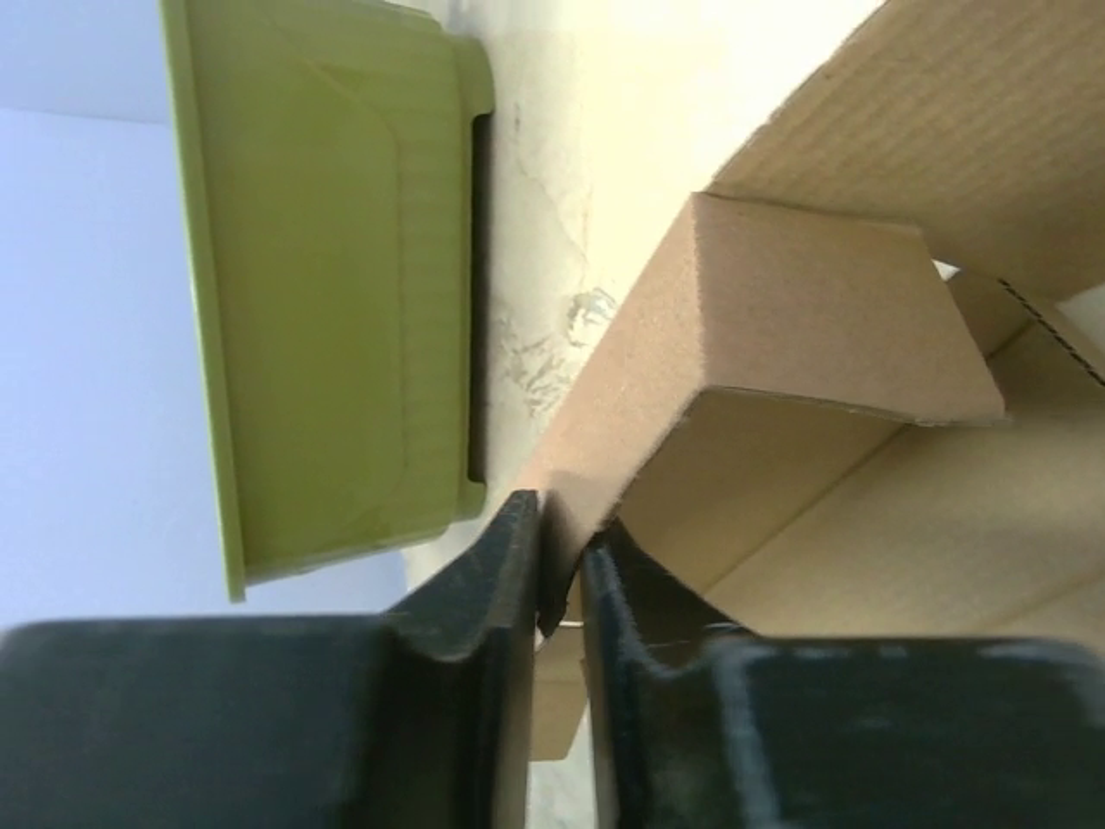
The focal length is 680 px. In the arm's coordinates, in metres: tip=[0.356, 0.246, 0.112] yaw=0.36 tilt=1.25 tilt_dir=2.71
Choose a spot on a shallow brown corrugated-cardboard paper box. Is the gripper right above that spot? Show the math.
Shallow brown corrugated-cardboard paper box: at (853, 444)
Going straight down, the gripper lands at: (803, 476)
Offset right in the image ≈ 0.007 m
Offset up in the image ≈ 0.009 m
Image right, in the arm's axes = (cos(yaw), sin(yaw)) = (cos(0.36), sin(0.36)) = (0.936, 0.352)
Image up, in the arm's axes = (-sin(yaw), cos(yaw)) = (-0.352, 0.936)
Move = offset right * image right + offset up * image up = 0.007 * (0.936, 0.352) + 0.009 * (-0.352, 0.936) = (0.003, 0.011) m
New position = tip + move = (0.356, 0.246) + (0.003, 0.011) = (0.359, 0.257) m
Length of the move = sqrt(0.003^2 + 0.011^2) = 0.011 m
Lined up (within 0.02 m)? 0.011 < 0.02, so yes
